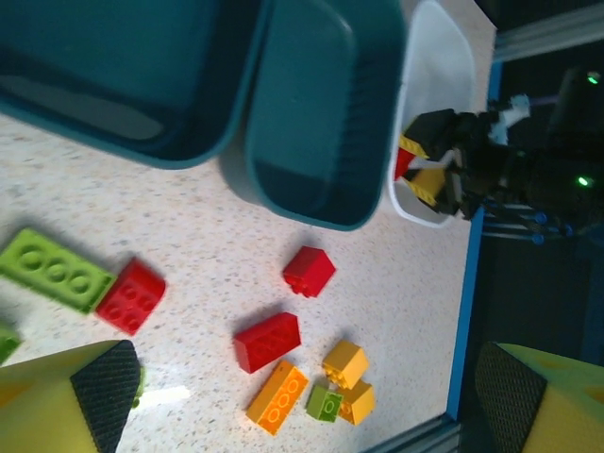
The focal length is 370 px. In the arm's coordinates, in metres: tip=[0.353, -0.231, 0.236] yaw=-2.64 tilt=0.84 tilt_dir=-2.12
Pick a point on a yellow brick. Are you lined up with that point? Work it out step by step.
Yellow brick: at (269, 410)
Where the gripper would land if lowered vertically: (87, 253)
Offset right in the picture ≈ 0.143 m
Offset up in the picture ≈ -0.166 m
Picture right, in the arm's axes = (cos(yaw), sin(yaw)) = (cos(-2.64), sin(-2.64)) = (-0.877, -0.481)
Picture up, in the arm's axes = (-sin(yaw), cos(yaw)) = (0.481, -0.877)
Move = offset right * picture right + offset up * picture up = 0.143 * (-0.877, -0.481) + (-0.166) * (0.481, -0.877) = (-0.205, 0.077) m
New position = tip + move = (0.353, -0.231) + (-0.205, 0.077) = (0.148, -0.154) m
Distance to move = sqrt((-0.205)^2 + 0.077^2) = 0.219 m
Lined up (within 0.02 m)? 0.219 >= 0.02, so no
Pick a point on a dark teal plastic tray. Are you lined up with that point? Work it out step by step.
Dark teal plastic tray: at (137, 79)
Where the gripper would land if lowered vertically: (87, 253)
Offset right in the picture ≈ 0.037 m
Offset up in the picture ≈ 0.125 m
Picture right, in the arm's axes = (cos(yaw), sin(yaw)) = (cos(-2.64), sin(-2.64)) = (-0.877, -0.481)
Picture up, in the arm's axes = (-sin(yaw), cos(yaw)) = (0.481, -0.877)
Move = offset right * picture right + offset up * picture up = 0.037 * (-0.877, -0.481) + 0.125 * (0.481, -0.877) = (0.028, -0.127) m
New position = tip + move = (0.353, -0.231) + (0.028, -0.127) = (0.381, -0.358) m
Distance to move = sqrt(0.028^2 + (-0.127)^2) = 0.130 m
Lined up (within 0.02 m)? 0.130 >= 0.02, so no
